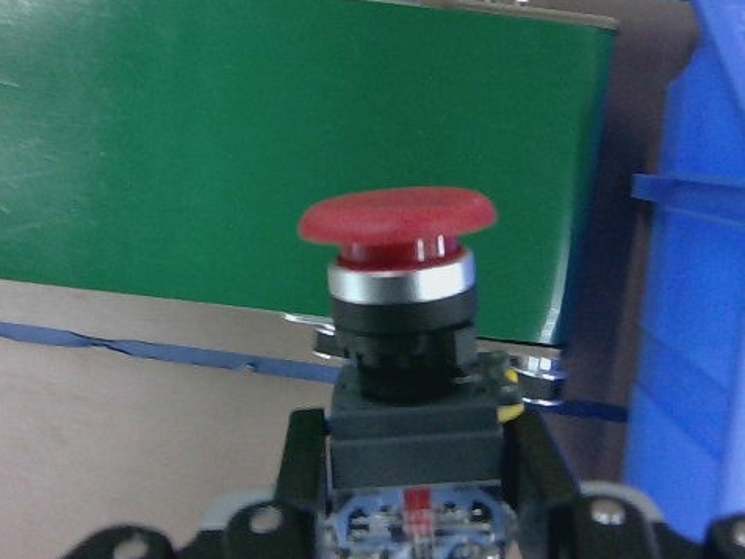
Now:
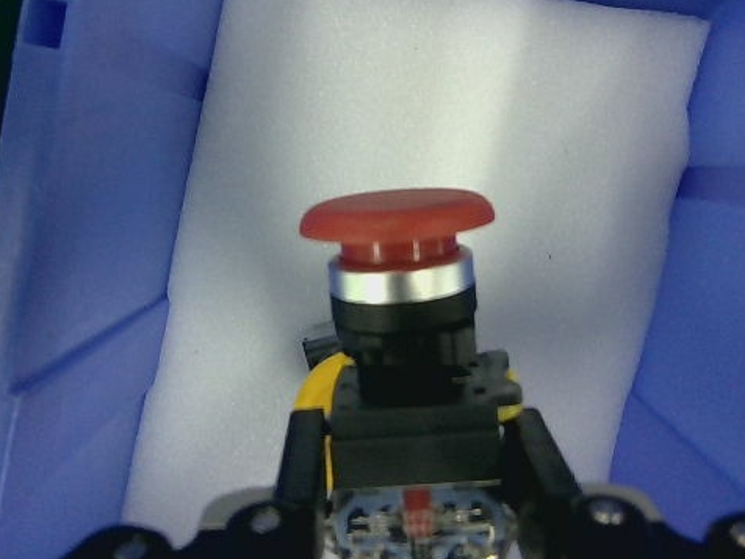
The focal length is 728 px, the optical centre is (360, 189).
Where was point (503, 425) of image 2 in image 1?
on the gripper
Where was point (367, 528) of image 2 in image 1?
moved
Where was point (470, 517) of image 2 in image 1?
moved
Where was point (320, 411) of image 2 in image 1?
on the gripper
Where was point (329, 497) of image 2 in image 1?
moved
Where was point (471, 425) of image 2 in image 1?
moved
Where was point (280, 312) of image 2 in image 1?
out of view
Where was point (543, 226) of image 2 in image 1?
out of view
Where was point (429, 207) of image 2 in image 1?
moved
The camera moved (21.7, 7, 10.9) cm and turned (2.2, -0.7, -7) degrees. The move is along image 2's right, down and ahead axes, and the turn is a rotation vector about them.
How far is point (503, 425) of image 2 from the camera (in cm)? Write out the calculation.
Same point in image 1: it moves with the camera, so can't triangulate
Depth by eye: about 14.8 cm
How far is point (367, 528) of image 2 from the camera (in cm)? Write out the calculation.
Same point in image 1: it moved, so can't triangulate
Depth by eye: about 14.0 cm
